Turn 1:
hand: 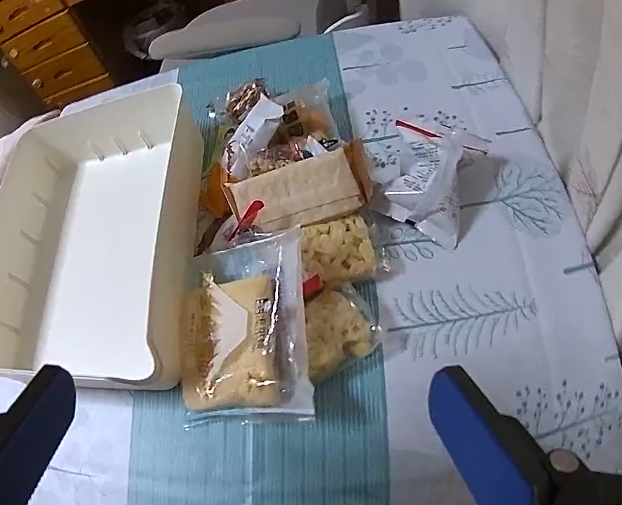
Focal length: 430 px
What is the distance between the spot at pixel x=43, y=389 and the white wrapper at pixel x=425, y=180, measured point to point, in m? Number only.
0.343
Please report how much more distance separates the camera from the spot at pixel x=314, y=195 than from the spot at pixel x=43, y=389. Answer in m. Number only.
0.284
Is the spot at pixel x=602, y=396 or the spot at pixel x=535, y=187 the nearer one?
spot at pixel x=602, y=396
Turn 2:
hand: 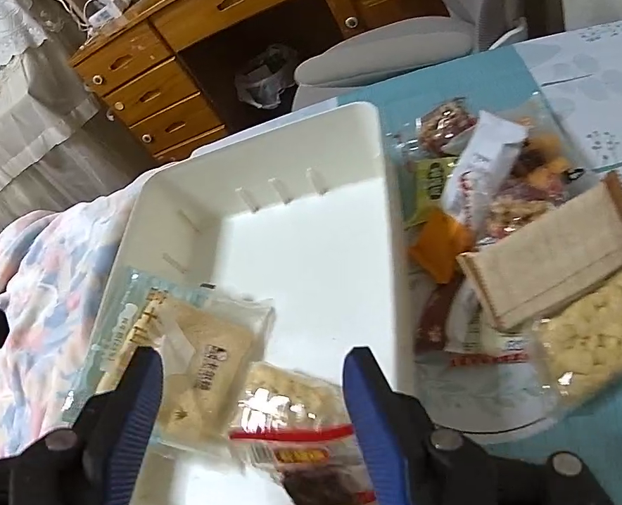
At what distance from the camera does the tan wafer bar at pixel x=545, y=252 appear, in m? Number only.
0.243
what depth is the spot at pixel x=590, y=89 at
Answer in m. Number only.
0.350
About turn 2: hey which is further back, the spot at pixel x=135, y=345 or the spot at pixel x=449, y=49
spot at pixel x=449, y=49
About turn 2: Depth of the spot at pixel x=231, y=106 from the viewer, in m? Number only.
1.449
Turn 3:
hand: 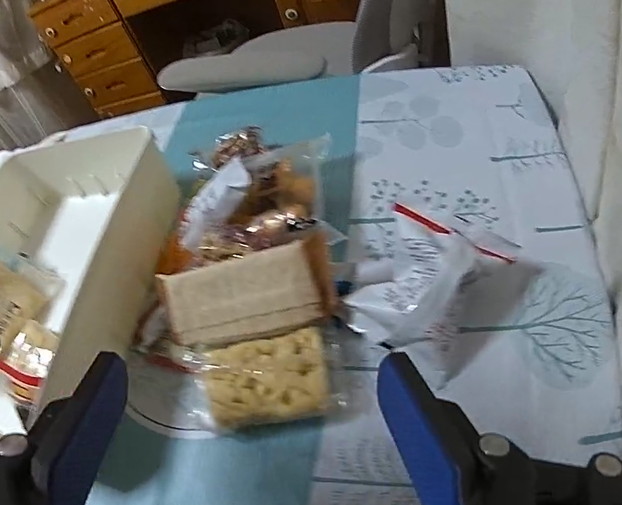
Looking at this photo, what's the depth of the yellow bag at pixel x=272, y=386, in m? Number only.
0.272
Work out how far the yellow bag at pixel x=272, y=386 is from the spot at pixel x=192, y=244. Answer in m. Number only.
0.133
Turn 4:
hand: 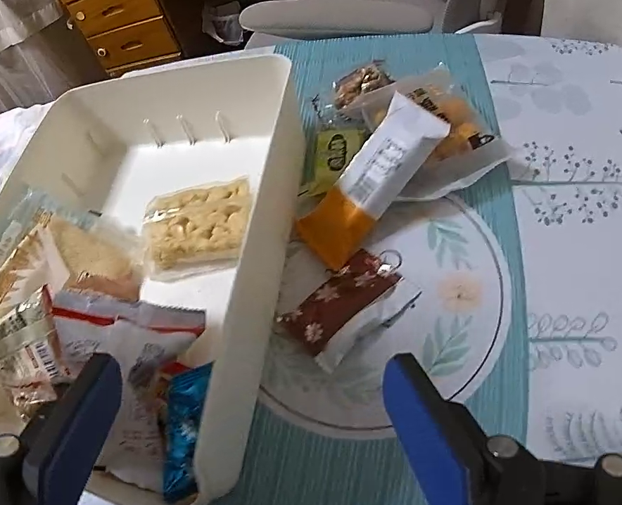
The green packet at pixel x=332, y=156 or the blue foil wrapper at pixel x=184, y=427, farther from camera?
green packet
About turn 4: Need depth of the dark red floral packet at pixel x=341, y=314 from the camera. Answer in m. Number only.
0.270
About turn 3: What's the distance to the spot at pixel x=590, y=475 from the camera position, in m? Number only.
0.072
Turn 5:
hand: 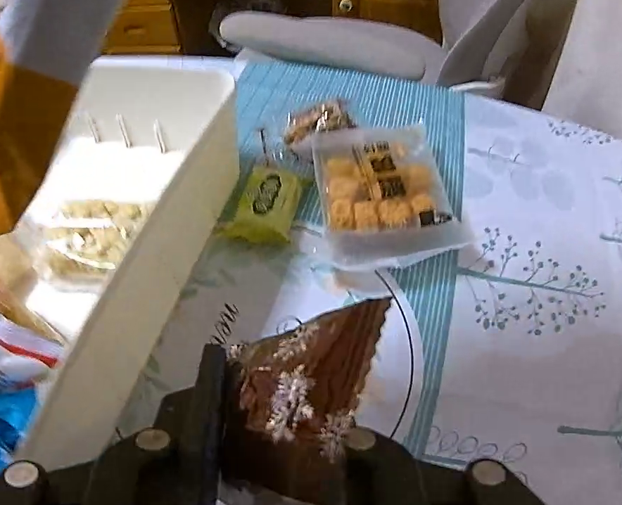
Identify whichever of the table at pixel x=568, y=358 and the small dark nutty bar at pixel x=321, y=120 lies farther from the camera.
small dark nutty bar
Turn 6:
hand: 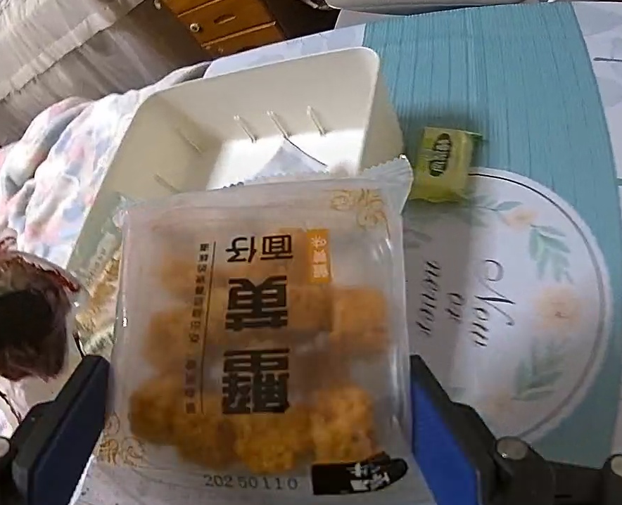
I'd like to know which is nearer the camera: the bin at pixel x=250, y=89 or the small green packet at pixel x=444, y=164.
small green packet
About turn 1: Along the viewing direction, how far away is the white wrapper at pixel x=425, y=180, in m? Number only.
0.371
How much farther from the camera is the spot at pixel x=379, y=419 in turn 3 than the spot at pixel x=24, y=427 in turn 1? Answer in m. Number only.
0.197
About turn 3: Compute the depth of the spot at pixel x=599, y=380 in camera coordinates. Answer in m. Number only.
0.245
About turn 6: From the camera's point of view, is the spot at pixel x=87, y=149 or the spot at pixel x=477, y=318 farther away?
spot at pixel x=87, y=149
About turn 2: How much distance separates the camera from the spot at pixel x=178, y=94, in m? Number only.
1.290
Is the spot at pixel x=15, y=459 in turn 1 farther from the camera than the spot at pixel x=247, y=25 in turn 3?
No
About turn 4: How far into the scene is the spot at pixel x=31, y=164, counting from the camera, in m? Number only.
0.326
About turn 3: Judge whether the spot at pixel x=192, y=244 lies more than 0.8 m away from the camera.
No
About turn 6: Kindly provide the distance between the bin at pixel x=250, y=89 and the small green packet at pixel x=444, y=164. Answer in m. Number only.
0.172
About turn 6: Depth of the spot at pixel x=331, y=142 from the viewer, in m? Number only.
0.368
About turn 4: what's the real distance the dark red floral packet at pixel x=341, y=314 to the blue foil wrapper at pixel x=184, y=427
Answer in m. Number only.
0.119
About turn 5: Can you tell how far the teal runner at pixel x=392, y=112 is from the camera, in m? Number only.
0.380
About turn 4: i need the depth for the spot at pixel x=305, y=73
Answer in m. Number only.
0.422
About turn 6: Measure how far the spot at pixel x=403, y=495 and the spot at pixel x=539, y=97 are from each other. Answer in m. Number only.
0.322
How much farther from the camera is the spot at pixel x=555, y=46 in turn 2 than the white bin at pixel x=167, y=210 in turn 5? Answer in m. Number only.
0.183
